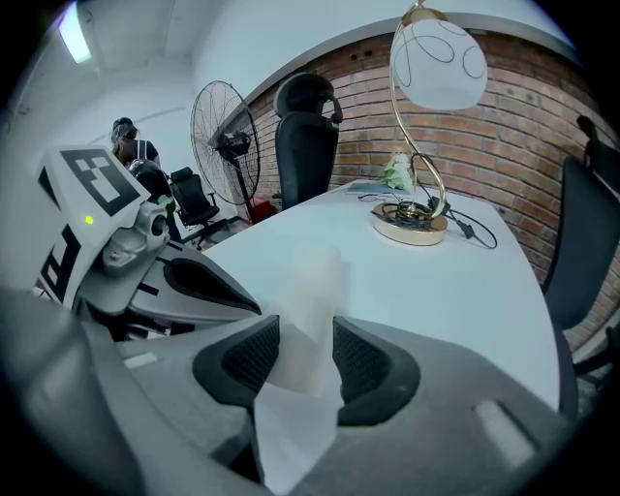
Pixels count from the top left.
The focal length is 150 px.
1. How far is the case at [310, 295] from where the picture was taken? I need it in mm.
about 163 millimetres
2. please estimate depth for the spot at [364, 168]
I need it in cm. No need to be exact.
about 67 centimetres
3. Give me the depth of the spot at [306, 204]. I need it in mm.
about 442 millimetres
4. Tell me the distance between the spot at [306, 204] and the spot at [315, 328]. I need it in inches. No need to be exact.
about 15 inches
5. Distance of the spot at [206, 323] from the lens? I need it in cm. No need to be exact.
about 8 centimetres
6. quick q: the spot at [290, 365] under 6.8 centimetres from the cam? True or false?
false
